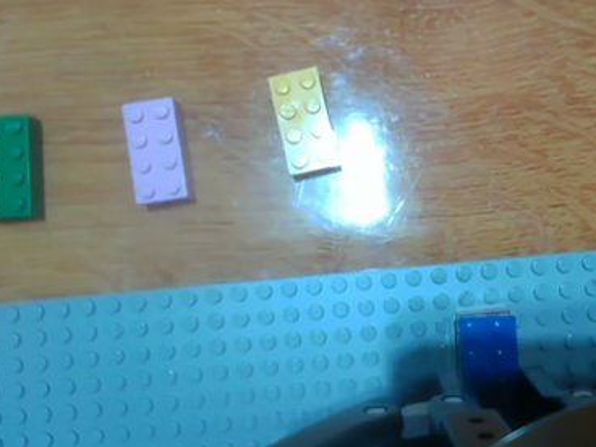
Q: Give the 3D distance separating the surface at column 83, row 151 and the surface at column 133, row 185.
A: 2.0 cm
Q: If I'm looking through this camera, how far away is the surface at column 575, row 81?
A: 23.1 cm
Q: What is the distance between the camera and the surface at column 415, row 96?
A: 23.6 cm
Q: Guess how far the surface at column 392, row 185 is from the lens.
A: 23.6 cm
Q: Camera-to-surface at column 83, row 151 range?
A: 24.7 cm
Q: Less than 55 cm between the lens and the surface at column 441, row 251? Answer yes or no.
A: yes
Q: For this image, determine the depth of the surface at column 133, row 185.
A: 24.4 cm
